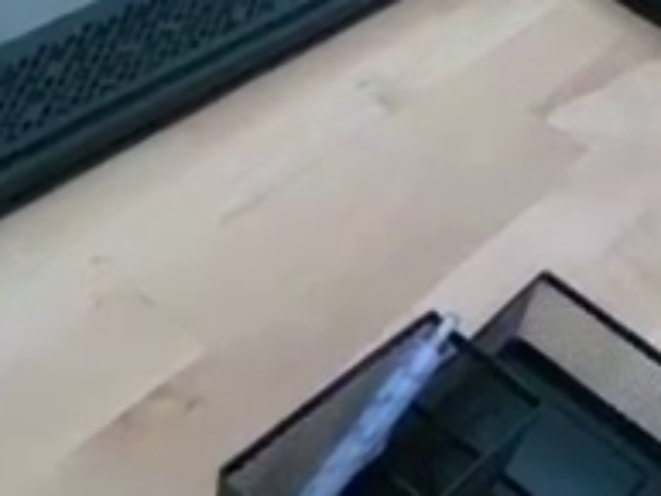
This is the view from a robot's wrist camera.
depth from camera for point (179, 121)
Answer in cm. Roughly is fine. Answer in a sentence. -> From the viewpoint of this photo, point (179, 121) is 59 cm away.
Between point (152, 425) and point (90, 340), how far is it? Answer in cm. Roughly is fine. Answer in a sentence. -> As the crow flies, point (90, 340) to point (152, 425) is 5 cm.
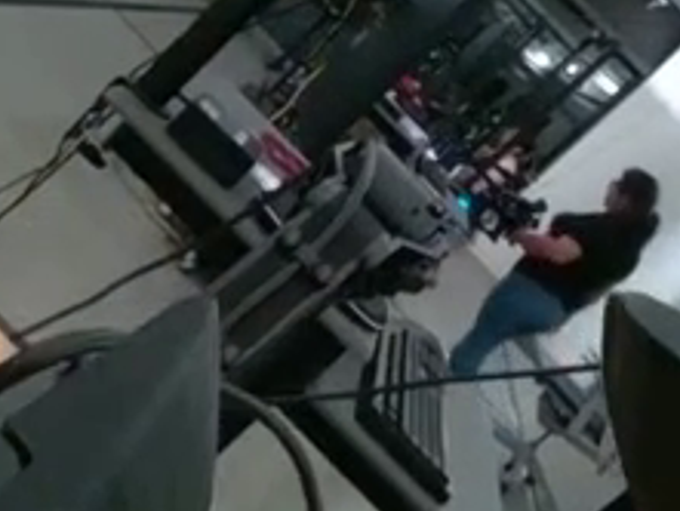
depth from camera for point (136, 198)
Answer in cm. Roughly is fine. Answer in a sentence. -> From the viewpoint of this photo, point (136, 198) is 397 cm away.
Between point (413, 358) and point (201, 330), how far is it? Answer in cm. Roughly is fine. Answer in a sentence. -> As the crow flies, point (201, 330) to point (413, 358) is 147 cm.
